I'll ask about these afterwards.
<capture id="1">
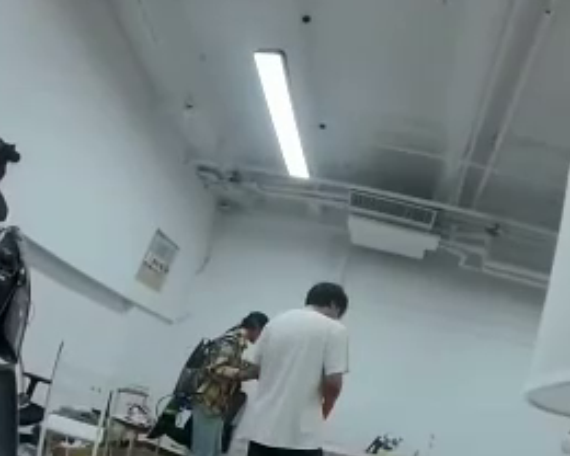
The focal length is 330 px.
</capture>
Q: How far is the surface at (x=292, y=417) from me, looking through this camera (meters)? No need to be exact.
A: 1.5 m
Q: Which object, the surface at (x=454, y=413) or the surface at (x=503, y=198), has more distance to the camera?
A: the surface at (x=503, y=198)
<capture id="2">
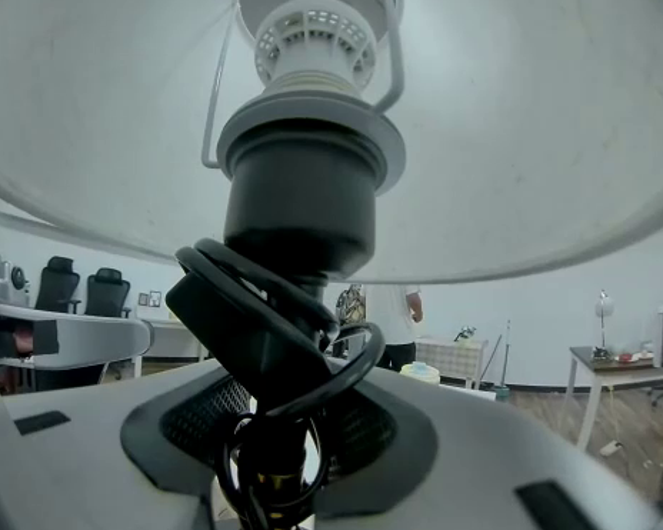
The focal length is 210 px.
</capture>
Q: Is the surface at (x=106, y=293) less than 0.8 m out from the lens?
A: nope
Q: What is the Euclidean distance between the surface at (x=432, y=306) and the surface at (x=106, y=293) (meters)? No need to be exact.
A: 4.2 m
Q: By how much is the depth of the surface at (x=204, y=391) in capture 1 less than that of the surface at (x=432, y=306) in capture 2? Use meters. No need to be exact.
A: 0.9 m
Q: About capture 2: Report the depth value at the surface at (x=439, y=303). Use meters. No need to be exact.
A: 3.2 m
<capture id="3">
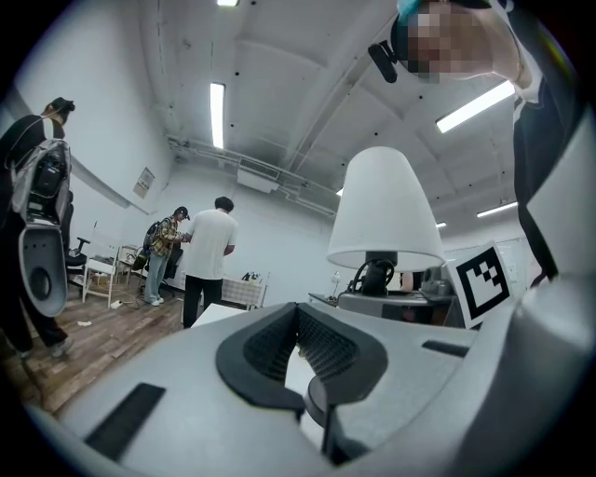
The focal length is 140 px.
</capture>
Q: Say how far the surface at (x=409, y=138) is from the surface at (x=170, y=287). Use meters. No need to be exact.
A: 5.4 m
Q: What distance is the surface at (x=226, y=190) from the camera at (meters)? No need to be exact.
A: 3.1 m
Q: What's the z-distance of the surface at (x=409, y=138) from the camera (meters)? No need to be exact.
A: 1.8 m
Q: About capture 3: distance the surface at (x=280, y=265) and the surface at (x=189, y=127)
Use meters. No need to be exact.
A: 3.6 m
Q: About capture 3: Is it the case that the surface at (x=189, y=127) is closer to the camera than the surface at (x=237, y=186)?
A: yep
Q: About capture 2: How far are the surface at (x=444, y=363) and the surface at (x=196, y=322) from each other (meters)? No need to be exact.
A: 2.1 m
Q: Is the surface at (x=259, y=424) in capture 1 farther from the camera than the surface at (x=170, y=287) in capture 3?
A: nope
